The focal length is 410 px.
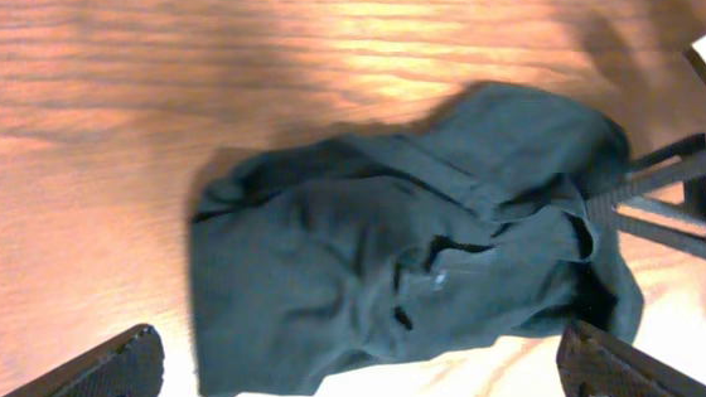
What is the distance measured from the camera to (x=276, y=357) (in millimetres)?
227

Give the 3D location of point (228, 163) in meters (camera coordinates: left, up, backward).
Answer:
(0.075, 0.021, -0.248)

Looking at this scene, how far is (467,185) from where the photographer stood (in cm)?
27.1

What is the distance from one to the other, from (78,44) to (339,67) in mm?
155

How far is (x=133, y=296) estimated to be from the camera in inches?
8.81

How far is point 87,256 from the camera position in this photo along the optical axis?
0.723 ft

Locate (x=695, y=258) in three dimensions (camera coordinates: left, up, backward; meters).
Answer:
(-0.291, -0.052, -0.345)

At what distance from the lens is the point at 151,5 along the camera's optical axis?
9.73 inches

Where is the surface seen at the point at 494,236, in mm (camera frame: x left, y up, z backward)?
(-94, -25, -271)

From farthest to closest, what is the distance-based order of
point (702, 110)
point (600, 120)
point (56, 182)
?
point (702, 110) > point (600, 120) > point (56, 182)

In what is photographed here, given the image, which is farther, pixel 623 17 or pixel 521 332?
pixel 623 17

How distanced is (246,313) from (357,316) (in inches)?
2.46

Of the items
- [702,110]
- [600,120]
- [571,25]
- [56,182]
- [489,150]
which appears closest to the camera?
[56,182]

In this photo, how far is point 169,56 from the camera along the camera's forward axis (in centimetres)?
24.6

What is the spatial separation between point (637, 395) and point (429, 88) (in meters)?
0.251

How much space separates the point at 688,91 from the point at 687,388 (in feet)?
1.373

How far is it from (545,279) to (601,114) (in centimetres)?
13.5

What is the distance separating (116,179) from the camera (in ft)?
0.752

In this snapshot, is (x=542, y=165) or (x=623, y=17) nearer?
(x=542, y=165)

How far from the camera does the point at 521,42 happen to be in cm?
32.3

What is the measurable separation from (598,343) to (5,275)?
0.859 ft

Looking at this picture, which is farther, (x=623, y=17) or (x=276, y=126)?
(x=623, y=17)

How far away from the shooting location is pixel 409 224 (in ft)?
0.823
